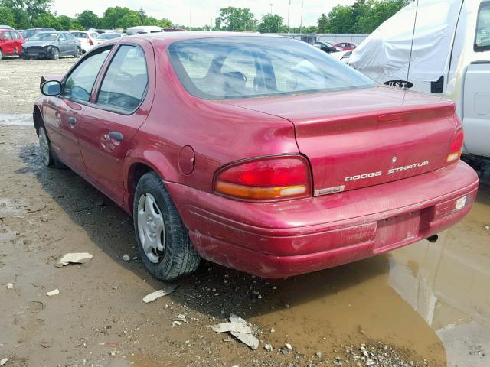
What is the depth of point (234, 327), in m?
2.58
